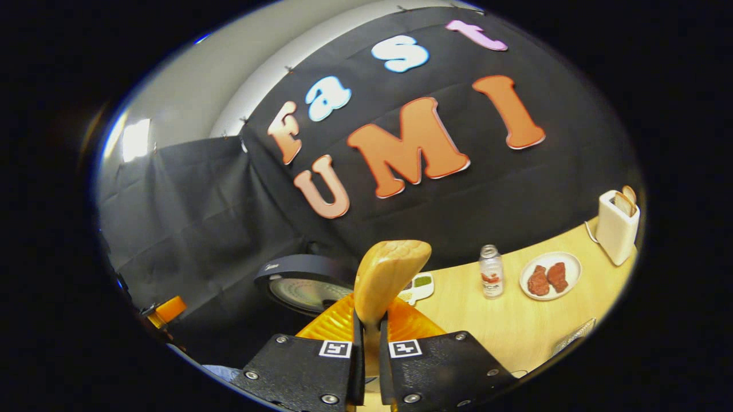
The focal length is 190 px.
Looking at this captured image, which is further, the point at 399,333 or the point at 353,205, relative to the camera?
the point at 353,205

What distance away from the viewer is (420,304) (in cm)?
51.3

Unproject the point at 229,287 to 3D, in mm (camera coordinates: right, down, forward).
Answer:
(-678, 434, 625)

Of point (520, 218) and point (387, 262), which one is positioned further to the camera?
point (520, 218)

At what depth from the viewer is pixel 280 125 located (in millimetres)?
784

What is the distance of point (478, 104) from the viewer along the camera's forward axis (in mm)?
419

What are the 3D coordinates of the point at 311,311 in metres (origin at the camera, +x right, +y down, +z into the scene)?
(-0.127, 0.258, 0.339)

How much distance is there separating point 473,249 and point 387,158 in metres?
0.508

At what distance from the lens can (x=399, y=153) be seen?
61.1 centimetres

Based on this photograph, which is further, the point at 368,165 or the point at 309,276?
the point at 368,165

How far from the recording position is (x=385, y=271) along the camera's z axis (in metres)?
0.085

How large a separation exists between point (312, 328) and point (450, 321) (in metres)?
0.470

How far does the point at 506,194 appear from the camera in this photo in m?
0.485

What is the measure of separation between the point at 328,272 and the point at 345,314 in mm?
149

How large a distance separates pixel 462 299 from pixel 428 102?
71.6 cm

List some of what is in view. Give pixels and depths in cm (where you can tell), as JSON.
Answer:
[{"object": "small dish", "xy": [417, 285], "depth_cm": 60.5}, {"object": "wire rack", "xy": [572, 337]}, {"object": "cooker lid", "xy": [309, 283], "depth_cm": 28.1}, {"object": "small bottle", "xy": [490, 279], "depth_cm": 35.6}, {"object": "white chopstick holder", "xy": [615, 226]}]

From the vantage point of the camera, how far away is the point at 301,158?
81.4cm

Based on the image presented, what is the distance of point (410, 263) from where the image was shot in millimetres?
86
